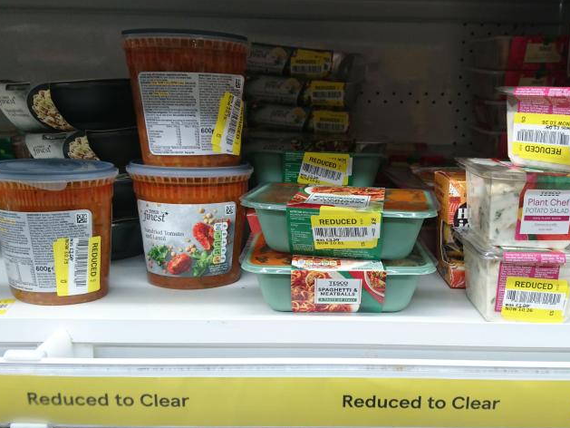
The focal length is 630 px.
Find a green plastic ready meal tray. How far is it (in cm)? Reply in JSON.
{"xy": [281, 277], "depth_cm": 53.8}
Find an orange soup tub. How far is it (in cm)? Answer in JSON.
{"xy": [53, 228], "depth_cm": 53.2}
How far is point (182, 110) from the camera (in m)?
0.574
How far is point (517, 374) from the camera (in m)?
0.492
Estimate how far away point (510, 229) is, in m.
0.540
